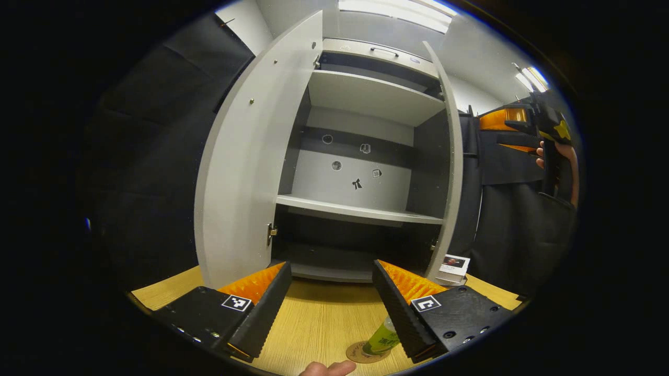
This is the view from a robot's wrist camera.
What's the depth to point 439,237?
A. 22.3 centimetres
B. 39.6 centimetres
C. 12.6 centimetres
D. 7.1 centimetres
B
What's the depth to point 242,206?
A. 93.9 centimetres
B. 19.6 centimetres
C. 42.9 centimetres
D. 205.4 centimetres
B
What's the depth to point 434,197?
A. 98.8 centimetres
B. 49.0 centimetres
B
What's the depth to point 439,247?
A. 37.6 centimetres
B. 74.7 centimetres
A
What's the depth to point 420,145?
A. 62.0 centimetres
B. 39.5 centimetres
A
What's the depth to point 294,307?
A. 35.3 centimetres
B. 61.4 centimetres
A
